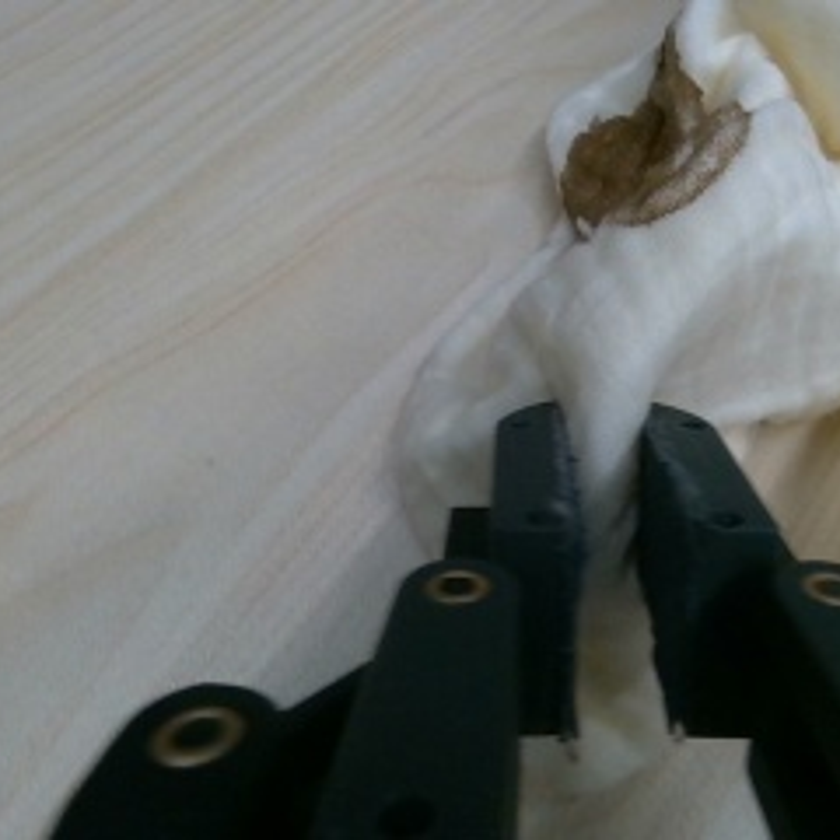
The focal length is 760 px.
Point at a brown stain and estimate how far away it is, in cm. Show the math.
Position in the image: (649, 159)
Opposite edges: (582, 233), (702, 96)
Size in the image = sqrt((702 - 582)**2 + (233 - 96)**2) = 182 px
True size ~ 2.3 cm
Depth = focal length * true size / size in the image = 760 * 2.3 / 182 = 9.6 cm
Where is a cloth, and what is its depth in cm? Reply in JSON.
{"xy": [838, 271], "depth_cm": 9.7}
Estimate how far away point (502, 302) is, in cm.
13.9
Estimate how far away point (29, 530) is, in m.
0.119
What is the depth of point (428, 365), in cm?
13.4
